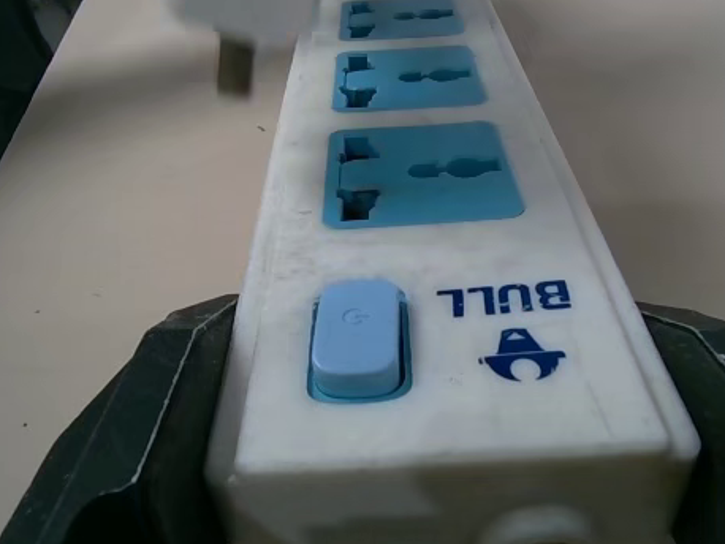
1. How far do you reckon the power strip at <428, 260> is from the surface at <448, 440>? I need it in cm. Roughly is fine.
3 cm
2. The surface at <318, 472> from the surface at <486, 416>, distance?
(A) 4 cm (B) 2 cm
(B)
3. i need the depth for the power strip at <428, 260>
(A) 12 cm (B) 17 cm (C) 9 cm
(C)
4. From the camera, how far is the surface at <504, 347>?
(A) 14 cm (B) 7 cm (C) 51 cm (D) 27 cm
(B)
